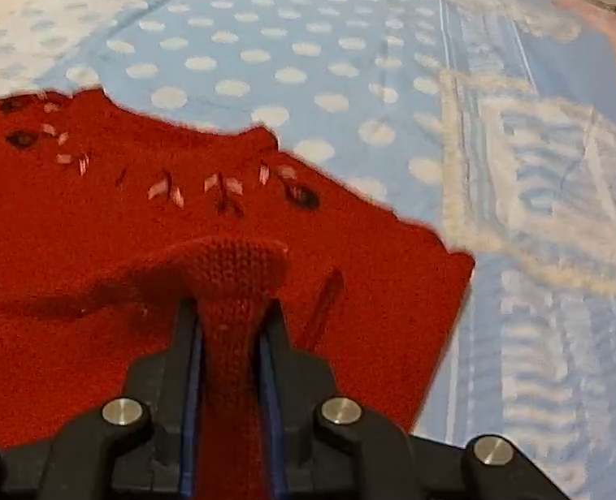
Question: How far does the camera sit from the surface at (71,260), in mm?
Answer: around 242 mm

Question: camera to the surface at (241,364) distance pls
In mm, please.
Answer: around 105 mm

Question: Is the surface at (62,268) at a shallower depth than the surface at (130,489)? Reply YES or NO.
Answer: NO

